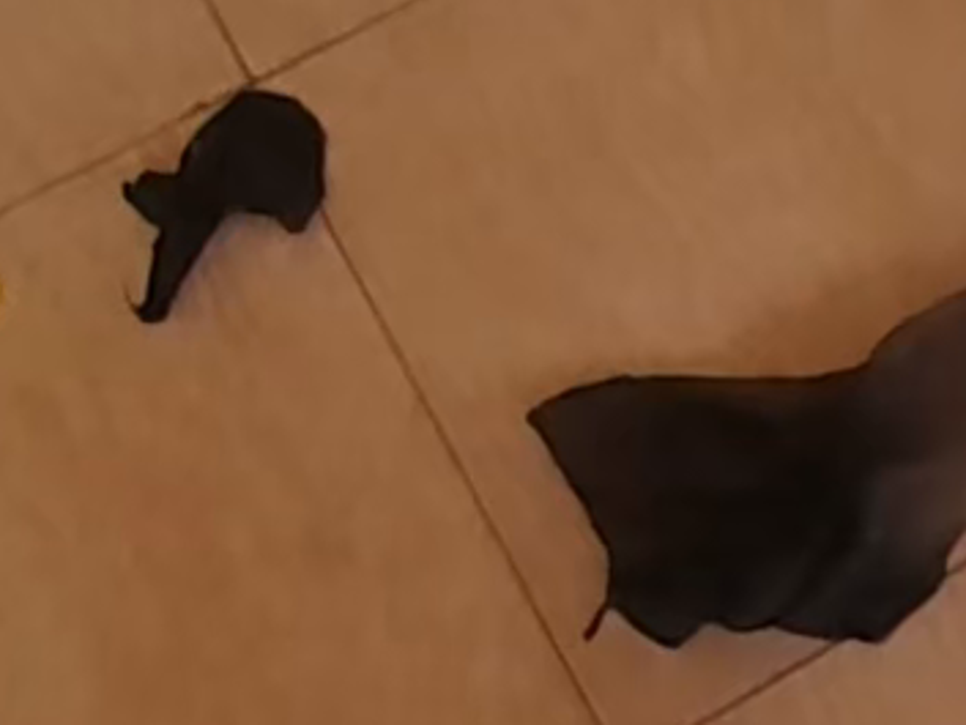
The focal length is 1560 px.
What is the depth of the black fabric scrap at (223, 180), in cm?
56.8
